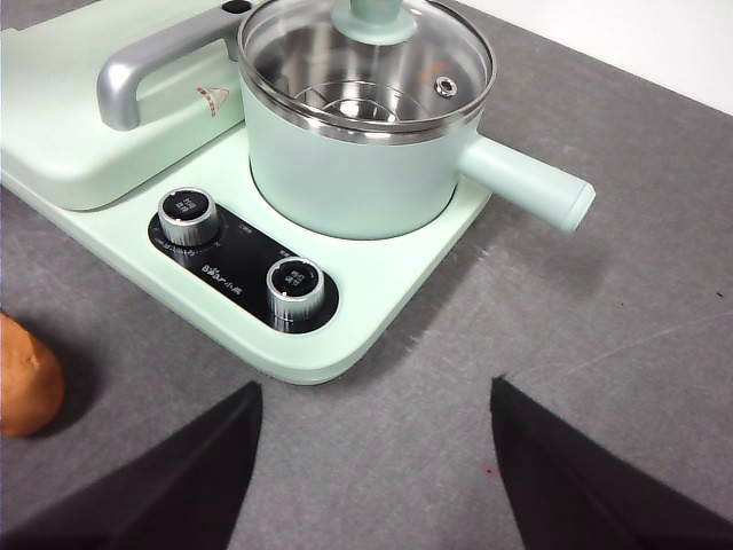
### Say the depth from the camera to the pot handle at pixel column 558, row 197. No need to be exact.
Roughly 0.30 m.

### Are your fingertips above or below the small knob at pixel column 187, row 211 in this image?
Below.

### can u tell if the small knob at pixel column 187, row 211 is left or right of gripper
Left.

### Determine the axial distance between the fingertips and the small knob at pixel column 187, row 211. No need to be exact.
Roughly 0.20 m.

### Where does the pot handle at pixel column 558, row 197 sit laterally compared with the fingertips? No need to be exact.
Right by 0.10 m.

